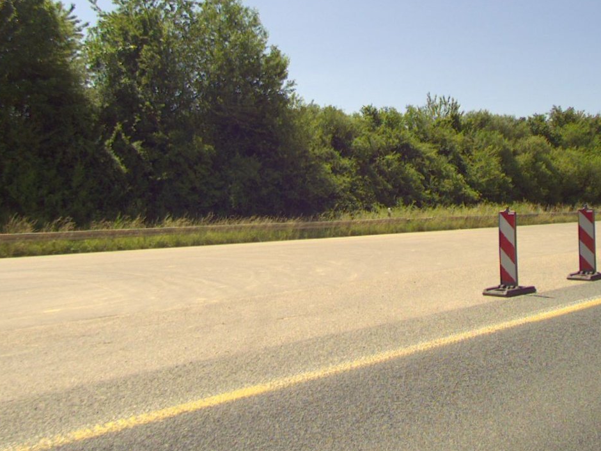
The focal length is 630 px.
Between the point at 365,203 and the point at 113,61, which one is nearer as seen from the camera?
the point at 113,61

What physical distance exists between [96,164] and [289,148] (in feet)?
35.3

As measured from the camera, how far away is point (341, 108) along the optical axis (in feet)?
142

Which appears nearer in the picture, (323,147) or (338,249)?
(338,249)

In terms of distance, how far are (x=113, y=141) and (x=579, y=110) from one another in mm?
56638

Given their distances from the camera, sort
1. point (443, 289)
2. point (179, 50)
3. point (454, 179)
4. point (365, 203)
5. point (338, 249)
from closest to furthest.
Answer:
1. point (443, 289)
2. point (338, 249)
3. point (179, 50)
4. point (365, 203)
5. point (454, 179)

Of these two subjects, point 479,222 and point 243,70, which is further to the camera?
point 479,222

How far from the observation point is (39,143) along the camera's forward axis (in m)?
30.0

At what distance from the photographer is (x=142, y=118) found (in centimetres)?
3235

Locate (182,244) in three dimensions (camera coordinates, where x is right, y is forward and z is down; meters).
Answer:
(-4.80, 25.88, 0.70)

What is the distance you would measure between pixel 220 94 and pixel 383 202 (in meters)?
12.4

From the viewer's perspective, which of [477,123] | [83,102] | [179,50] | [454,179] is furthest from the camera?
[477,123]

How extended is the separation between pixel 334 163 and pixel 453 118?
60.7 ft

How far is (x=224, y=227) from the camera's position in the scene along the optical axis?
90.5ft

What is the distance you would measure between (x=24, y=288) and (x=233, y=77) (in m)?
24.4

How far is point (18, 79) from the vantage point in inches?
1129

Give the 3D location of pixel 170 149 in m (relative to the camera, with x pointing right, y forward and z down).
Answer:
(-6.60, 32.03, -3.71)

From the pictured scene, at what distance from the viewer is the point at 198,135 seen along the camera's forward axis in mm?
32281

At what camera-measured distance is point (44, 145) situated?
29.1 m

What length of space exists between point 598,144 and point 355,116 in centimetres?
2816

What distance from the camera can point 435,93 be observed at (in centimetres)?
6237

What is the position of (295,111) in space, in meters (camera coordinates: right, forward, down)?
(-0.35, 42.09, -7.35)

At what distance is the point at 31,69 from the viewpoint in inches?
1180
